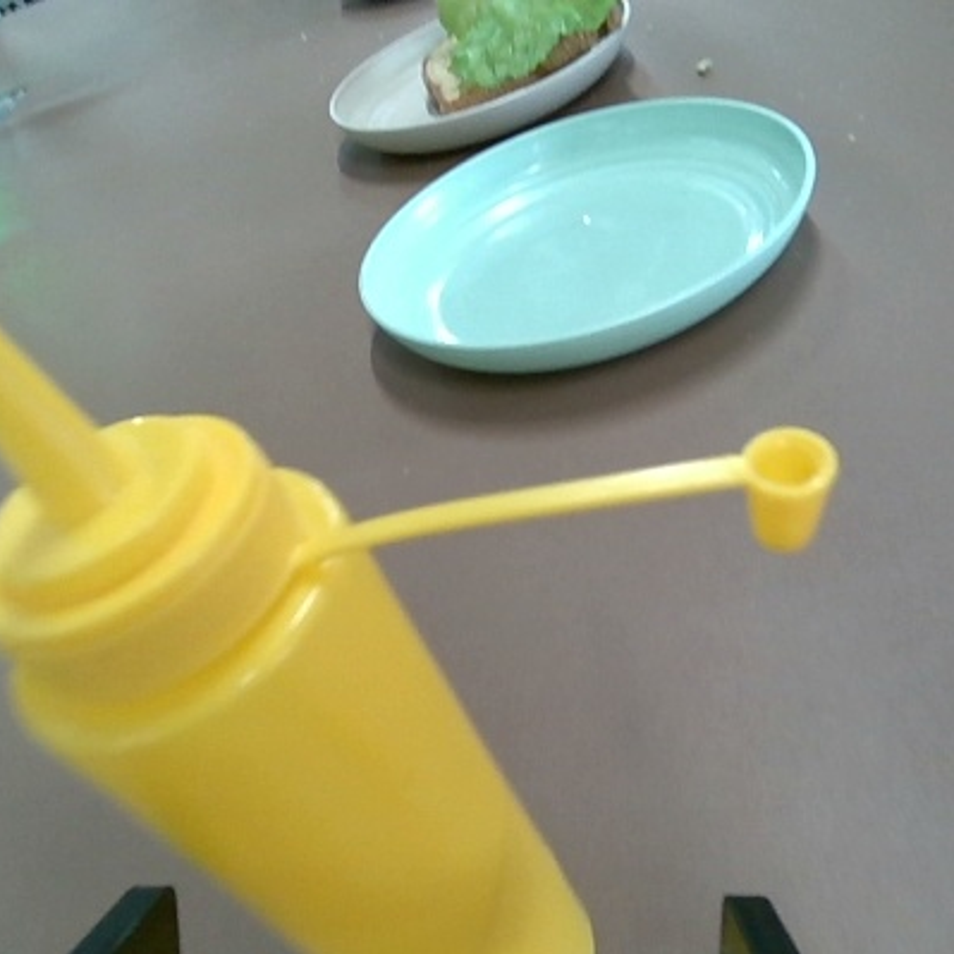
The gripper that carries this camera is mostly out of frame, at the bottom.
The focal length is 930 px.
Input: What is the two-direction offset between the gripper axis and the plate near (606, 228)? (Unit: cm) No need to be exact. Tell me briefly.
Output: Shift 5 cm right and 19 cm up.
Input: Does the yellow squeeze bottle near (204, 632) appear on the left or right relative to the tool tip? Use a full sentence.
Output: To bring the tool in line with the yellow squeeze bottle near (204, 632), nudge it left.
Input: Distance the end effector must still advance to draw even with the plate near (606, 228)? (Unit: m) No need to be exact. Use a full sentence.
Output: To be level with the plate near (606, 228), the gripper must still advance 0.28 m.
